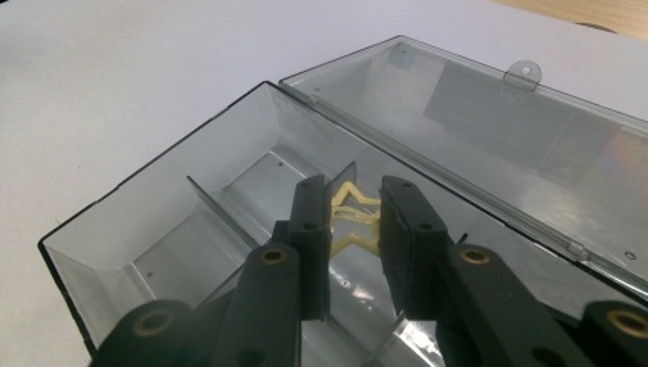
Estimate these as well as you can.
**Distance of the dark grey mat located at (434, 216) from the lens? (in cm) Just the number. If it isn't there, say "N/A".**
N/A

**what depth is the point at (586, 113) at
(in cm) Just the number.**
18.6

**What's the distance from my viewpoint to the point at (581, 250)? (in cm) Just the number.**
10.4

